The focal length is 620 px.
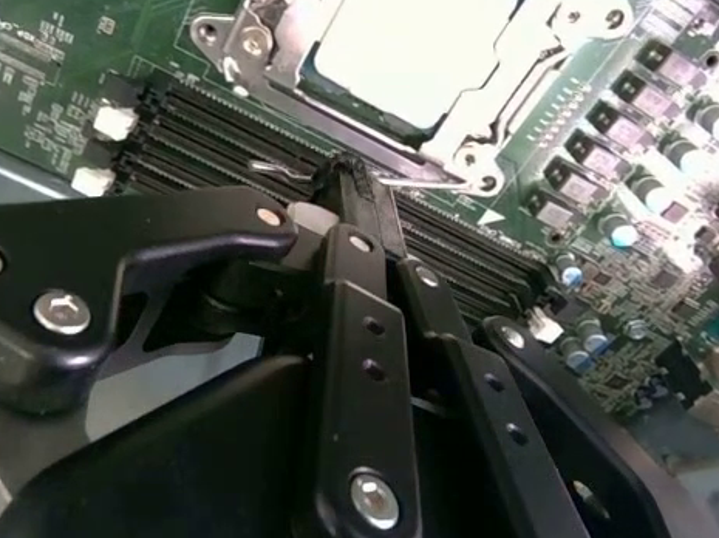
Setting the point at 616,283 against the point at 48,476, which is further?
the point at 616,283

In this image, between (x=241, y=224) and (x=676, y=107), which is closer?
(x=241, y=224)

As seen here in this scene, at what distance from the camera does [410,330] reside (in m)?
0.113

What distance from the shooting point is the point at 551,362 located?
0.123 meters

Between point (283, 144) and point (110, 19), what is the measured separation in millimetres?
59

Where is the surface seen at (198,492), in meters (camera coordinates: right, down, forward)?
(-0.017, 0.024, 0.065)

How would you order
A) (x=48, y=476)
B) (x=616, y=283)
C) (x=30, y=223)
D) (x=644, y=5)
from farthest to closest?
(x=616, y=283)
(x=644, y=5)
(x=30, y=223)
(x=48, y=476)

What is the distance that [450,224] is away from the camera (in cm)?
19.9

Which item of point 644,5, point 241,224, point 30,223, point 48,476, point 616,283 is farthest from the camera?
point 616,283

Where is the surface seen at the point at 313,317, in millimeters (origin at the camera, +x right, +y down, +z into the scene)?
(-8, 8, 102)

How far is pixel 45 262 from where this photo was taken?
7.7 cm

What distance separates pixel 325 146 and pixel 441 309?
0.082 meters

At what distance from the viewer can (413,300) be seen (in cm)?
11.8

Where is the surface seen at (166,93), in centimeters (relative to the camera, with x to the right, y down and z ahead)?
(-5.4, -4.9, 16.6)

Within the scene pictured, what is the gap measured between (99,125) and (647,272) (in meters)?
0.182

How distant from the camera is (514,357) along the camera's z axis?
0.118 meters

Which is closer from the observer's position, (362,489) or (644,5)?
(362,489)

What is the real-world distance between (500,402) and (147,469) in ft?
0.174

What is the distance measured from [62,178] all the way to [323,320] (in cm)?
13.1

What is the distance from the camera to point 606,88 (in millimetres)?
179

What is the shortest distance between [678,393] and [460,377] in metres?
0.164

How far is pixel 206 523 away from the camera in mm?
62

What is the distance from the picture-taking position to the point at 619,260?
21.3cm
